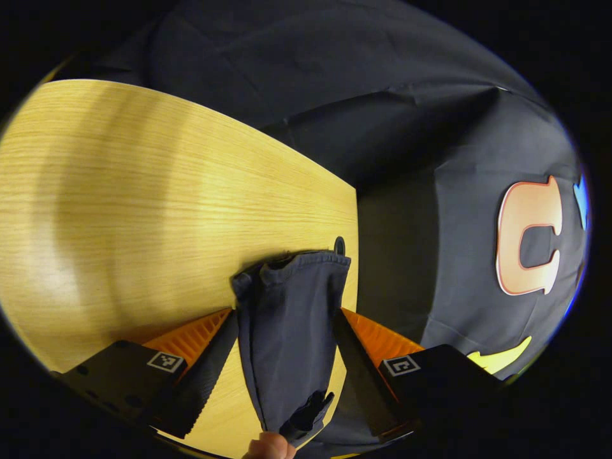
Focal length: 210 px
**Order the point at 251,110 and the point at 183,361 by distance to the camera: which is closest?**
The point at 183,361.

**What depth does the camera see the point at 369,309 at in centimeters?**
About 48.8 cm.

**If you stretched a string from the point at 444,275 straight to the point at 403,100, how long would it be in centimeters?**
About 47.7 cm.

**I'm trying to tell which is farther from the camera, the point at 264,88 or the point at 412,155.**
The point at 412,155.

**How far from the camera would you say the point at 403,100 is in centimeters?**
About 35.9 cm.

